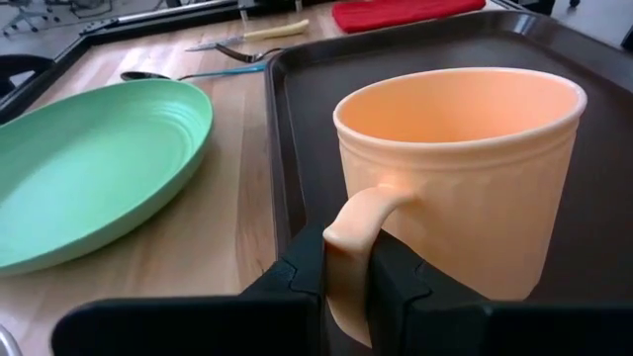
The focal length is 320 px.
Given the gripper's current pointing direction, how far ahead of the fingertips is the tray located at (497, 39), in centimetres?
around 36.0 centimetres
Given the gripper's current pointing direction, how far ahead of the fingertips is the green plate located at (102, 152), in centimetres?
around 23.2 centimetres
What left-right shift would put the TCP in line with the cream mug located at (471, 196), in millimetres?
right: 36 millimetres
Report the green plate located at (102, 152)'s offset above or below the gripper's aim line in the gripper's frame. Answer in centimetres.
down: 3.2 centimetres
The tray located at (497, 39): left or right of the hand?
right
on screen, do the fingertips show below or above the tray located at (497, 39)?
below
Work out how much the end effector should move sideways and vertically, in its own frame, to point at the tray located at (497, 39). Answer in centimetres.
right: 22.5 centimetres and up: 8.8 centimetres
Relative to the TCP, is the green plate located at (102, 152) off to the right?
no
